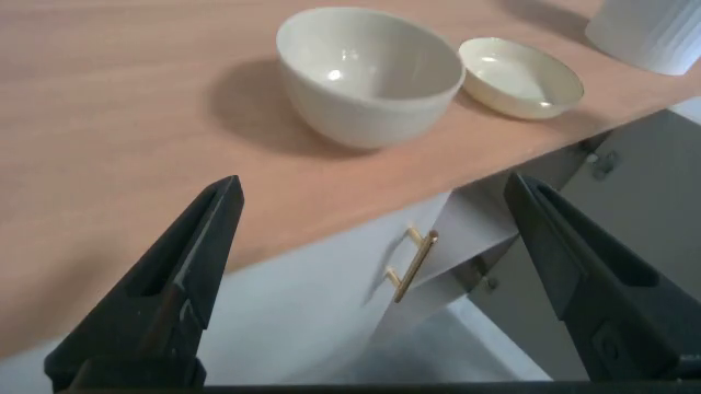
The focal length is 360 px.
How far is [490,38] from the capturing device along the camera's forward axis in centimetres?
43.8

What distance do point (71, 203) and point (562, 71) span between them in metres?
0.487

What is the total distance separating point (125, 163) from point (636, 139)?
25.94 inches

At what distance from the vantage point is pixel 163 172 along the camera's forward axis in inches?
9.22

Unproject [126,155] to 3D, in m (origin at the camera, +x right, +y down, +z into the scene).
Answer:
(-0.151, -0.031, 0.239)

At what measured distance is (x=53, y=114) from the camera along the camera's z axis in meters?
0.258

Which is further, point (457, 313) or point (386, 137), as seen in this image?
point (457, 313)

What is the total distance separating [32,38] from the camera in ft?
1.083

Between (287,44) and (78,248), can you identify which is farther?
(287,44)

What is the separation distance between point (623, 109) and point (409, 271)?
32.6cm

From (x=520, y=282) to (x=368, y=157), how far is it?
68.3 centimetres

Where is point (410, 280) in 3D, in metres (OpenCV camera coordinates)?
(0.070, 0.093, 0.418)

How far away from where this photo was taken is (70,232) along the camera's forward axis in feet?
0.627

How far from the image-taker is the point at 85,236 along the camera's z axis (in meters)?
0.191

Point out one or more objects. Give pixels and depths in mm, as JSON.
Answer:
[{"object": "deep off-white bowl", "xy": [370, 72], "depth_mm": 326}, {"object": "white ribbed cylinder", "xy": [646, 31], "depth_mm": 495}, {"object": "shallow cream dish", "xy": [520, 76], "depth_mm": 446}]

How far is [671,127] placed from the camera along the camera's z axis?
49.8 centimetres

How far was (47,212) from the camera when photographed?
0.648 feet
